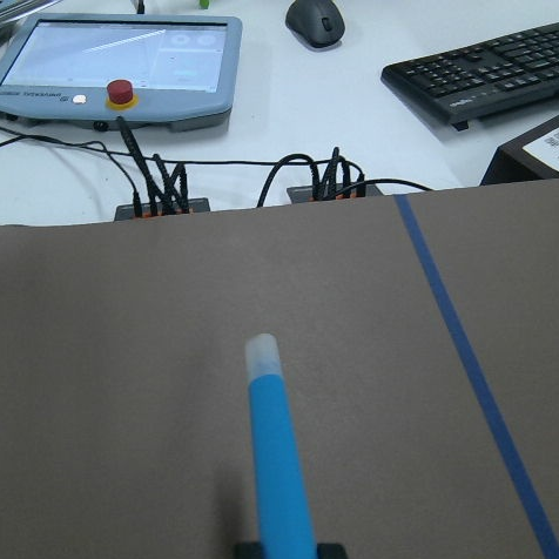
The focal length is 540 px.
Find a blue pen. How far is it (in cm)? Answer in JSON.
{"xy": [287, 539], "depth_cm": 15.6}
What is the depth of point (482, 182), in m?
0.562
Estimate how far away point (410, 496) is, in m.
0.289
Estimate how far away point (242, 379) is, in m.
0.331
